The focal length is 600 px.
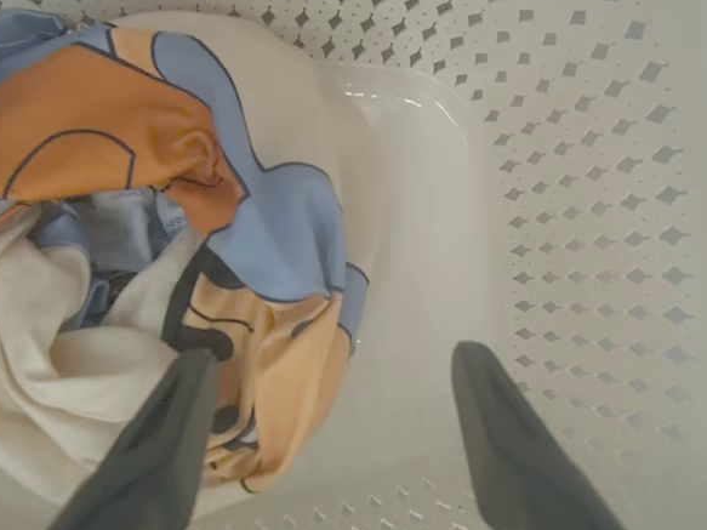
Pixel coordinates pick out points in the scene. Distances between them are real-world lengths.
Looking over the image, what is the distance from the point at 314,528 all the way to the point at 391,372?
0.199ft

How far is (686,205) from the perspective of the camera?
150 mm

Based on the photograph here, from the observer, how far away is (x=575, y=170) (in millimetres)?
184

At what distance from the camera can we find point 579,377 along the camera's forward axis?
188mm

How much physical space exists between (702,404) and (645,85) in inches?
3.26

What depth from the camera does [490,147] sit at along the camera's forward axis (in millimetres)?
209

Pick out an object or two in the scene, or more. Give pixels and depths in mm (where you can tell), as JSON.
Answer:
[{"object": "clothes", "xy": [97, 126]}, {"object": "basket", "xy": [546, 79], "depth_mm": 181}]

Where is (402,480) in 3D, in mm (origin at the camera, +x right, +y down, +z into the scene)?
(17, 77, 213)

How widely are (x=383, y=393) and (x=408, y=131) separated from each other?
0.095m

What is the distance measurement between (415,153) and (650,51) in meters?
0.086

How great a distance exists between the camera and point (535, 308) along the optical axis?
0.204 metres

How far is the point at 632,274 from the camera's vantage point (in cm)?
17.0

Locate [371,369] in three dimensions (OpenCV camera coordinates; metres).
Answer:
(0.007, 0.038, 0.215)

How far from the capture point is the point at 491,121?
20.5cm

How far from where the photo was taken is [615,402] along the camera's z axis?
175mm
